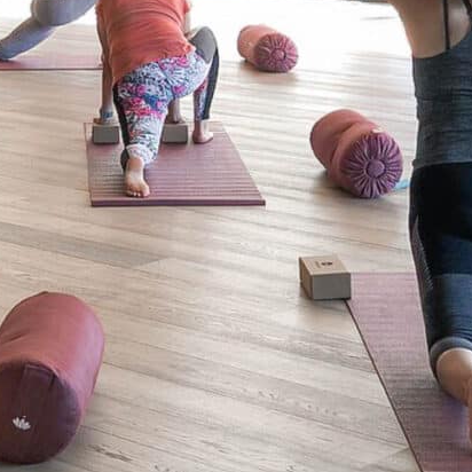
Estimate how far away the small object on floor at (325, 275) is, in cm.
327.0
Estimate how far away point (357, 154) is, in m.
4.277
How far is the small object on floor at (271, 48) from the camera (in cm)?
685.9
